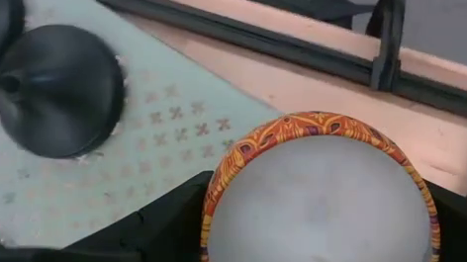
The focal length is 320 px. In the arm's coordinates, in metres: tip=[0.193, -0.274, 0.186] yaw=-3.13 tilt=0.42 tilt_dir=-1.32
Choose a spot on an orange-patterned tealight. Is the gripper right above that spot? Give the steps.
Orange-patterned tealight: at (319, 219)
Going straight down, the gripper lands at: (309, 185)
Error right in the picture ≈ 0.003 m
Error up in the picture ≈ -0.006 m
Picture right, in the arm's axes = (cos(yaw), sin(yaw)) = (cos(-3.13), sin(-3.13)) = (-1.000, -0.012)
Picture up, in the arm's axes = (-sin(yaw), cos(yaw)) = (0.012, -1.000)
Move = error right × picture right + error up × picture up = 0.003 × (-1.000, -0.012) + (-0.006) × (0.012, -1.000) = (-0.003, 0.006) m
Target = tip + move = (0.193, -0.274) + (-0.003, 0.006) = (0.190, -0.268) m
Distance to move = √((-0.003)² + 0.006²) = 0.007 m
Lined up (within 0.02 m)? 0.007 < 0.02, so yes
